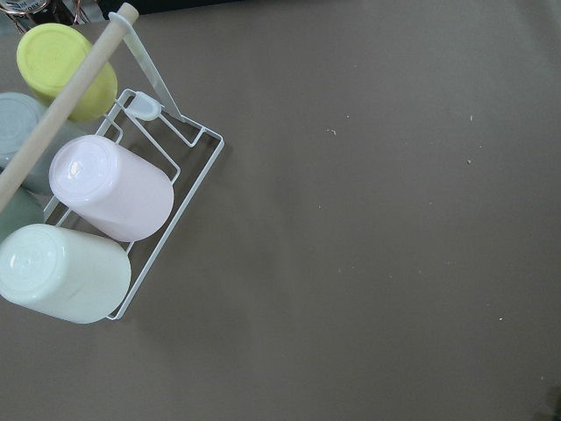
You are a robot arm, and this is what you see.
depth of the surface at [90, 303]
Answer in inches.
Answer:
about 12.7 inches
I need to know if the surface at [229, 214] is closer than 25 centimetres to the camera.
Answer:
no
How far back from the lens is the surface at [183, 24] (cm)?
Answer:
about 50.7 centimetres
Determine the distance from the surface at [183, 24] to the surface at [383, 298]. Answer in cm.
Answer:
about 40.6 centimetres
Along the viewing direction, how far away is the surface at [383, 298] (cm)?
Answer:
about 43.5 centimetres
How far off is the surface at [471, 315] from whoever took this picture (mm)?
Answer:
about 432 millimetres
